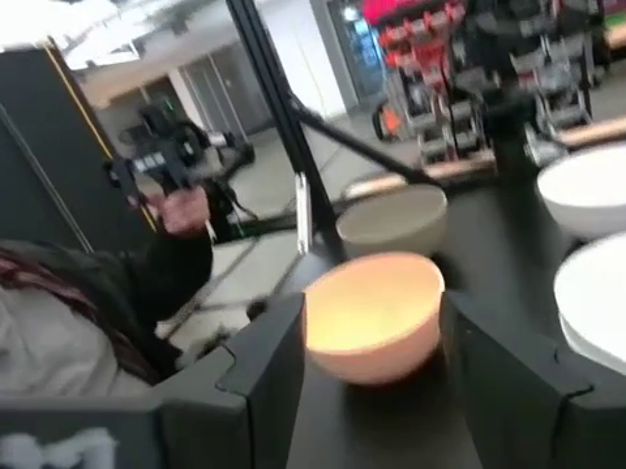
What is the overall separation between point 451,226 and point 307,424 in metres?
0.37

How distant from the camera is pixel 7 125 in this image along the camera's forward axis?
65.95 inches

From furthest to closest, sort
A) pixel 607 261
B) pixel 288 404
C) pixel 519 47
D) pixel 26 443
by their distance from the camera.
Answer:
pixel 519 47
pixel 607 261
pixel 288 404
pixel 26 443

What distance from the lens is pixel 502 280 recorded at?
17.92 inches

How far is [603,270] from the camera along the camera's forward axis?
298 millimetres

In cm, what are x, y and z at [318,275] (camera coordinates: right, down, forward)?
(0.9, 6.1, 62.4)

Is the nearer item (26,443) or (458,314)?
(26,443)

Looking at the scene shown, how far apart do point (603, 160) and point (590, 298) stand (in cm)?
28.3

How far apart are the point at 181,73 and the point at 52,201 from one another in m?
2.70

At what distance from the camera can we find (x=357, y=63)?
3.86 metres

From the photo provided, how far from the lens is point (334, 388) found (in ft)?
1.32

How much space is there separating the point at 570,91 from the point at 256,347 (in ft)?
6.31

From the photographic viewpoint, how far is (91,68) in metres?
3.87

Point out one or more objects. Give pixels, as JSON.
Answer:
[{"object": "person", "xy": [9, 319]}]

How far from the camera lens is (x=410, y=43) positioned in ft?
5.86

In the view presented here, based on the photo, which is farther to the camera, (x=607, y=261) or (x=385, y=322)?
(x=385, y=322)

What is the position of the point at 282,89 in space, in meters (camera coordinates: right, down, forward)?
(-0.051, -0.244, 0.705)

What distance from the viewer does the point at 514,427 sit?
68 millimetres
